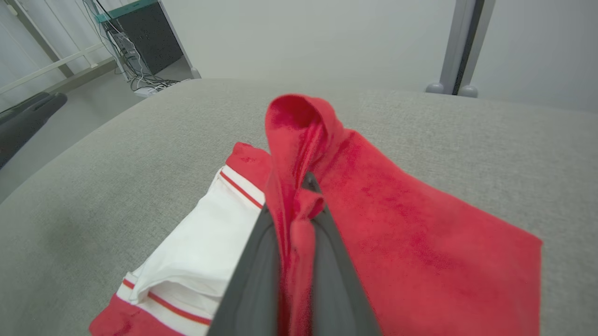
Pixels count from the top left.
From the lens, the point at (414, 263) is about 5 inches away.
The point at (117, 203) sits 10 inches from the camera.
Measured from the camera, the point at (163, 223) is 9 inches away.
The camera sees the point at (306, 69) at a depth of 29 inches.
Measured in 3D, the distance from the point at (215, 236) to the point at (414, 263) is 6 inches.
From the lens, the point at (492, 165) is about 8 inches away.
